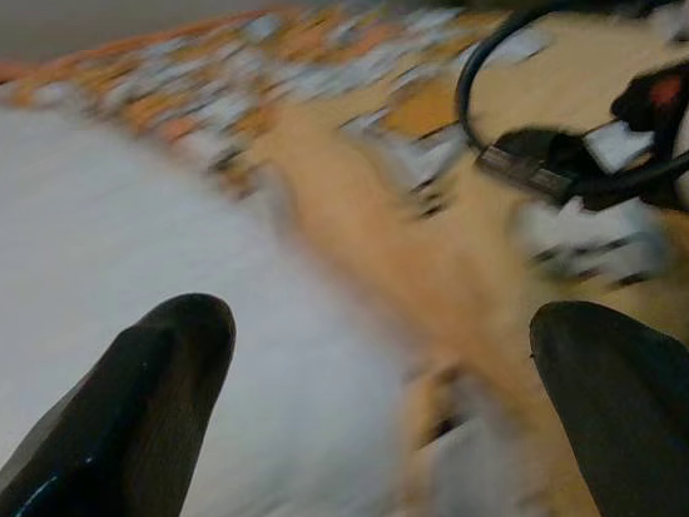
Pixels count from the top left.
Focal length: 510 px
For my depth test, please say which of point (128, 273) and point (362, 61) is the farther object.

Point (362, 61)

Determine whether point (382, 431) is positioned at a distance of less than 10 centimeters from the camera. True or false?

False

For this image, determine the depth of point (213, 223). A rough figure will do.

44 centimeters

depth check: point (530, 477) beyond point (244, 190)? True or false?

False

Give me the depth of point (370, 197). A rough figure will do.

34 centimeters

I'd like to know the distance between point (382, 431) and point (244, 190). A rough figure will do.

28 centimeters

